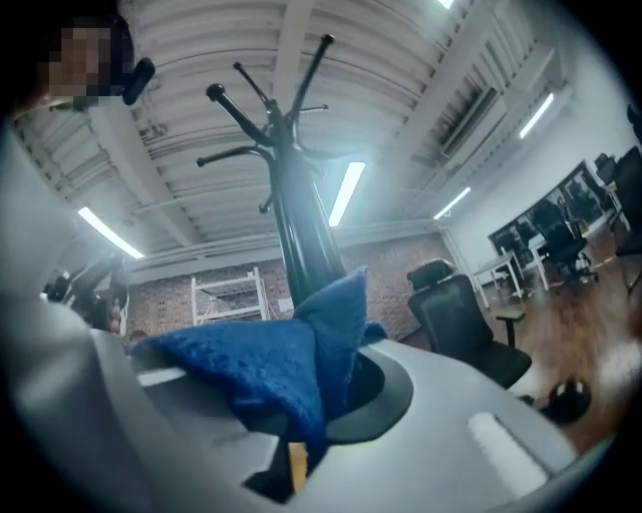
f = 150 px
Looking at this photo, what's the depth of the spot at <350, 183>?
roughly 65.8 in

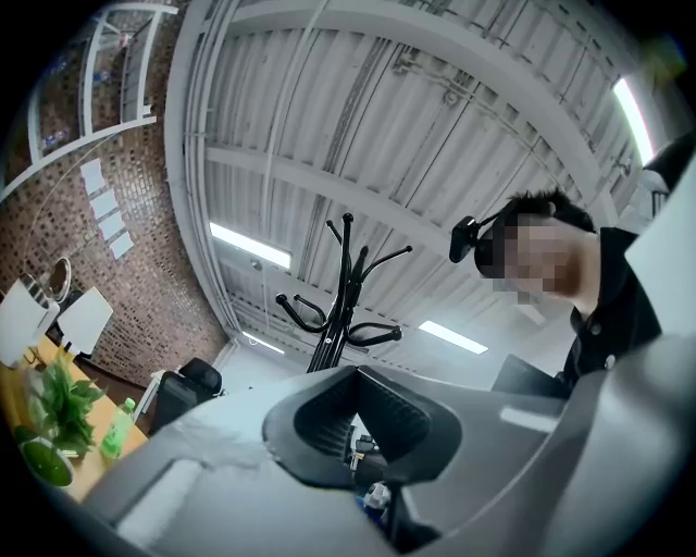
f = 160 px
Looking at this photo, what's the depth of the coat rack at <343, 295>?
roughly 13.7 in

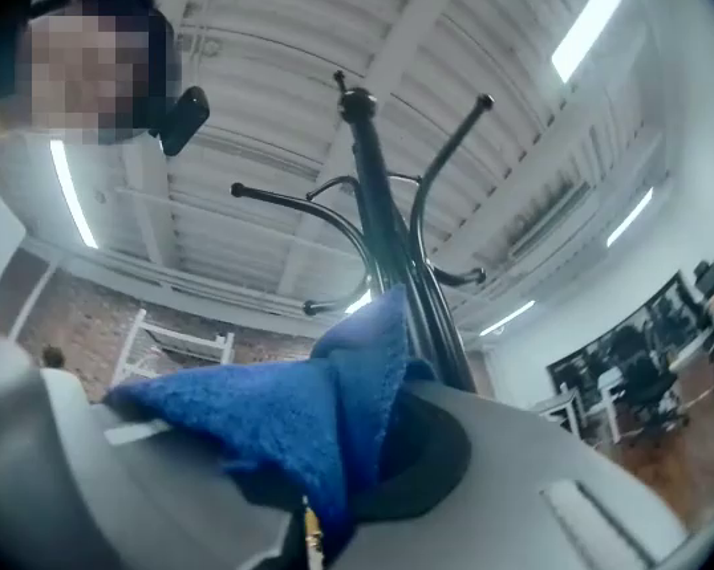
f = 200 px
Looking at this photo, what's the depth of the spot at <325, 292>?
roughly 120.8 in

